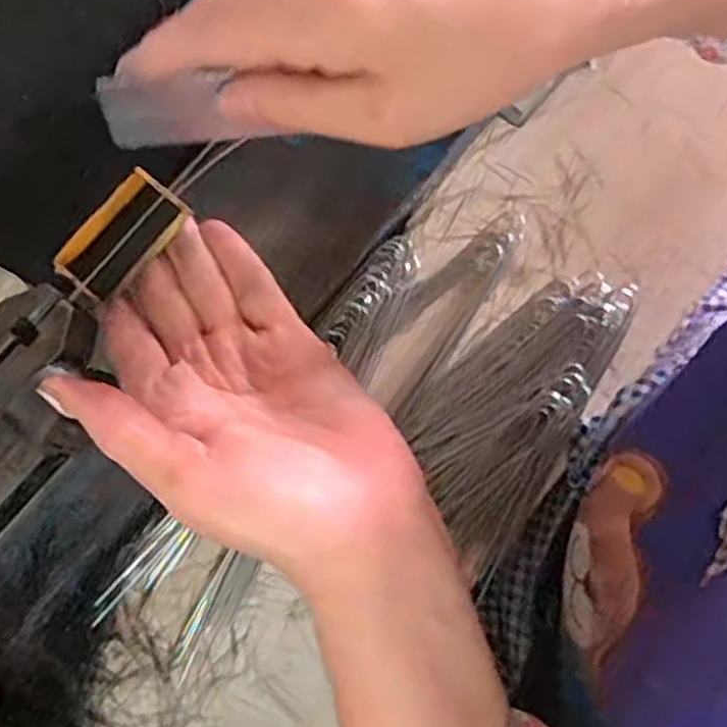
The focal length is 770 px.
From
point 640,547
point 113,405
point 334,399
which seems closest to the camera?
point 113,405

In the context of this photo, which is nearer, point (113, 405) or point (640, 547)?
point (113, 405)

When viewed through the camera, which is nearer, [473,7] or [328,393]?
[473,7]

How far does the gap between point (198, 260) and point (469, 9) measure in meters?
0.148

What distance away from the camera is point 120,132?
0.262 m

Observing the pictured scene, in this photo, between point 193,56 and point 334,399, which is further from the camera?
point 334,399

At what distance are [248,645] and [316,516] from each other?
204 millimetres

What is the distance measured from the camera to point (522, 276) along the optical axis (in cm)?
45.3

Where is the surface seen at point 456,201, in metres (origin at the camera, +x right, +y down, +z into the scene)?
(0.056, -0.099, 0.458)

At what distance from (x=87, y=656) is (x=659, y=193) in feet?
1.374

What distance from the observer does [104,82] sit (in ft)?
0.798

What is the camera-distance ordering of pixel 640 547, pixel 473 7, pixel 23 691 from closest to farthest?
1. pixel 473 7
2. pixel 640 547
3. pixel 23 691

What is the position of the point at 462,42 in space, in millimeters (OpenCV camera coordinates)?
(28, -90, 207)

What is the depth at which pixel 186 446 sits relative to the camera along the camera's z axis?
25.0 cm

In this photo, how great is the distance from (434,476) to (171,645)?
0.169 m

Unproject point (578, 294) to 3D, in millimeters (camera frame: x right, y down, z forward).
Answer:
(123, -41, 440)

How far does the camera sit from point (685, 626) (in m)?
0.273

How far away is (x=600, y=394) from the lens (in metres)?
0.443

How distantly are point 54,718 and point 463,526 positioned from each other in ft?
0.774

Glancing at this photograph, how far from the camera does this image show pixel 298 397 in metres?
0.287

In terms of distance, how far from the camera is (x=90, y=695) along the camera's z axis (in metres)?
0.420

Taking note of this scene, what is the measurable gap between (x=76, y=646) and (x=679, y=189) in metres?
0.431

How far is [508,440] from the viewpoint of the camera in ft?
1.382
